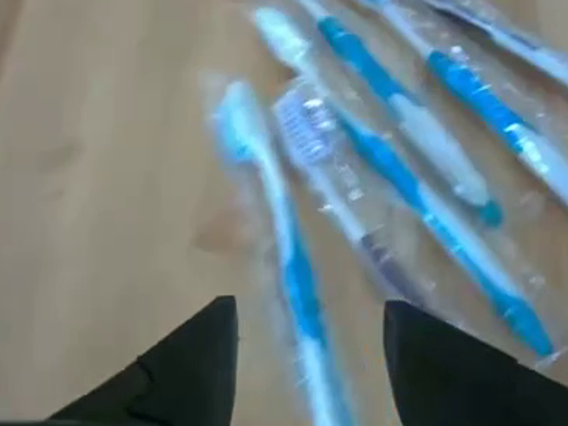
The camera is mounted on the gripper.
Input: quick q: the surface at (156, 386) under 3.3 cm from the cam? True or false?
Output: false
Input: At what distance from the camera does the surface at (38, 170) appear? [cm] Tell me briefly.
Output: Along the camera's viewing axis, the surface at (38, 170) is 23.0 cm out.
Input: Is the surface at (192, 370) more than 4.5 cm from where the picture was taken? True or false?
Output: true
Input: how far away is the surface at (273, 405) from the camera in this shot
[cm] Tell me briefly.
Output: Looking through the camera, the surface at (273, 405) is about 21.4 cm away.
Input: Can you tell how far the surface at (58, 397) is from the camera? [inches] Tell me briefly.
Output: Seen from the camera, the surface at (58, 397) lies at a depth of 7.7 in.
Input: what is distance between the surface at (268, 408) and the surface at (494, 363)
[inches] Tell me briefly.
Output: The distance from the surface at (268, 408) to the surface at (494, 363) is 6.1 in.
